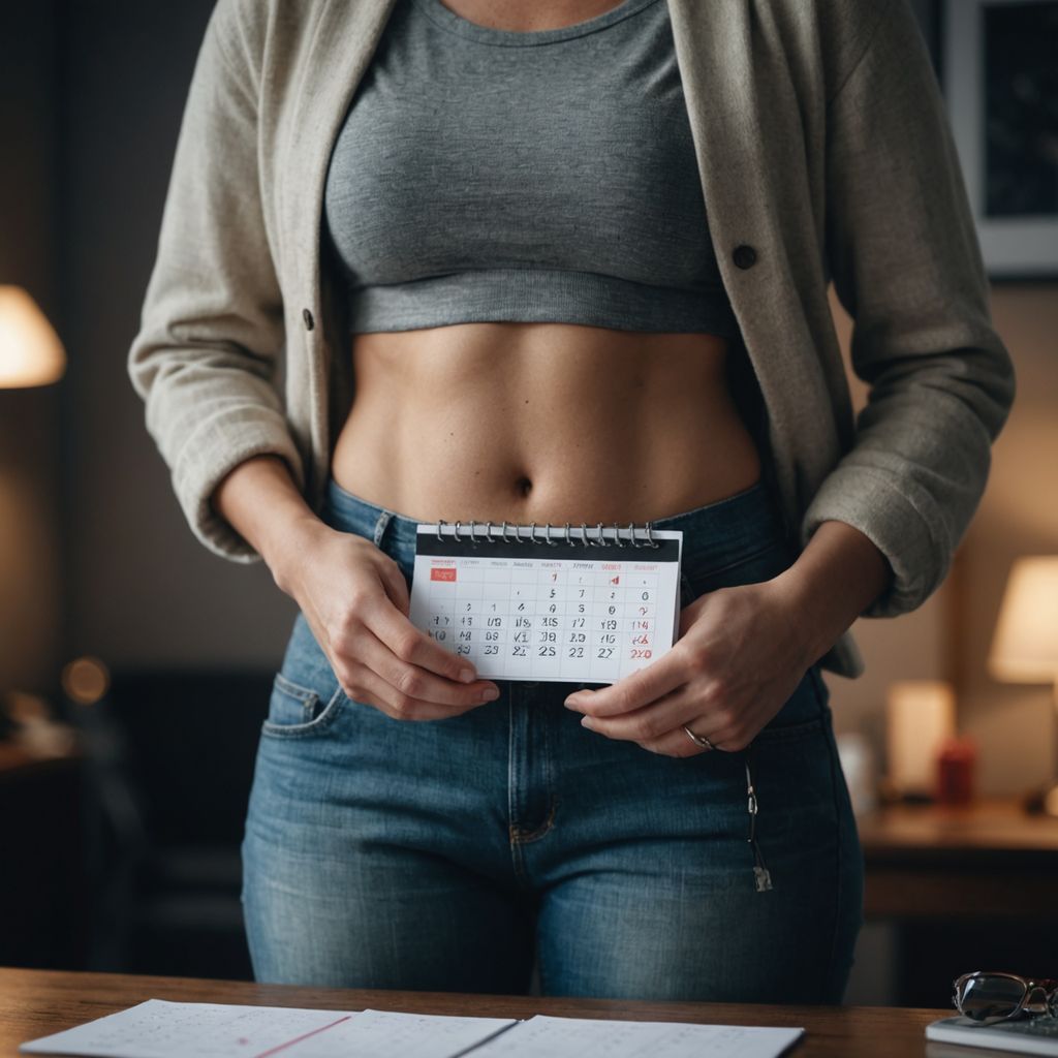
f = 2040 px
<question>Is the red object on shelf nearer to the camera than the calendar page, or the other way round?</question>
<answer>The calendar page.</answer>
<question>Is the point at column 459, row 541 nearer to the camera than the point at column 20, row 596, or the other way round?</question>
<answer>The point at column 459, row 541.</answer>
<question>Is the point at column 19, row 133 nearer to the camera than the blue jeans, or the other way round?</question>
<answer>The blue jeans.</answer>
<question>Checking: how far is the blue jeans at pixel column 547, row 829 from the calendar page at pixel column 548, row 600?</question>
<answer>13.4 centimeters.</answer>
<question>Camera distance of the point at column 734, row 854?</question>
<answer>118.3 centimeters.</answer>
<question>Based on this photo, what's the distance between the red object on shelf at pixel column 956, row 770 and the point at column 19, row 133?</question>
<answer>185.3 centimeters.</answer>
